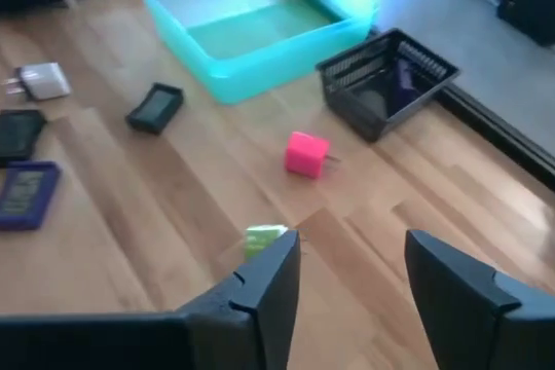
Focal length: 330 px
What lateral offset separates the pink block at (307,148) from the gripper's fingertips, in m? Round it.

Left by 0.03 m.

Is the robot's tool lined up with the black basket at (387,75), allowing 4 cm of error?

No.

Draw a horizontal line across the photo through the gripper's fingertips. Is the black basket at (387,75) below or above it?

Above.

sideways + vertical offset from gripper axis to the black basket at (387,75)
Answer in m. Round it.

Right by 0.07 m and up by 0.04 m.

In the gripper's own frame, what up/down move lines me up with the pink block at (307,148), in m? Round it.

Down by 0.03 m.

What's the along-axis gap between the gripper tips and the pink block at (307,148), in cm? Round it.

23 cm.

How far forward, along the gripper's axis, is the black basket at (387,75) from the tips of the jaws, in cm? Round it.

39 cm.

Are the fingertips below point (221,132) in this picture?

Yes.

